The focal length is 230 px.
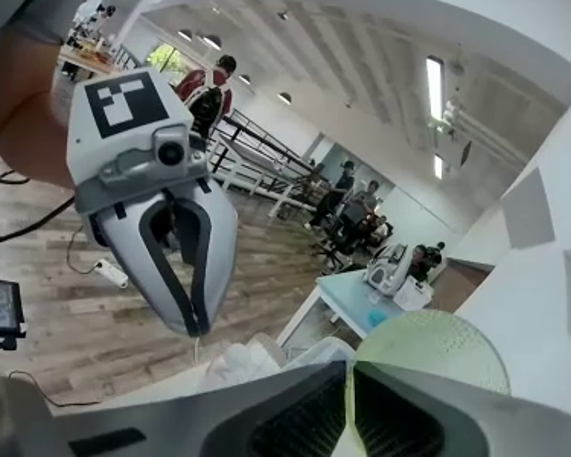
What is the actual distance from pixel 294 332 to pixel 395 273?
77.6 centimetres

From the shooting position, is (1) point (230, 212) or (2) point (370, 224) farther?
(2) point (370, 224)

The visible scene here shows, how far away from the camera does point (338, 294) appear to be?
46.07 inches

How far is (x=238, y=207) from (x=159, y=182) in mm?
3336

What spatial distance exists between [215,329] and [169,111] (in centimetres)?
152.2

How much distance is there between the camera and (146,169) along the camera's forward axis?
0.161 meters

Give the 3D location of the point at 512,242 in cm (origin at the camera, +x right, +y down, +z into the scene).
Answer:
(80.4, 2.9, 57.5)

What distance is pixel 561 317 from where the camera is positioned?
260 mm

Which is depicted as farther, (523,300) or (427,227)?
(427,227)

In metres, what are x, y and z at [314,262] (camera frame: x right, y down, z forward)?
(0.410, 0.496, 3.331)

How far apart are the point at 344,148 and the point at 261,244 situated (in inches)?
117.17

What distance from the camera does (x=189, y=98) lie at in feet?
5.679

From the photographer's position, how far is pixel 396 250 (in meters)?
1.535

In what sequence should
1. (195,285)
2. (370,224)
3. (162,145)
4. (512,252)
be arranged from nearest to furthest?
(195,285), (162,145), (512,252), (370,224)

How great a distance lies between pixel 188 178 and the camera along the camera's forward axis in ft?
0.588

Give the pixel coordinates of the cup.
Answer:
[446,348]

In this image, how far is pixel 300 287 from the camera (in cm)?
253.3

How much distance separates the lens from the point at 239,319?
5.411ft
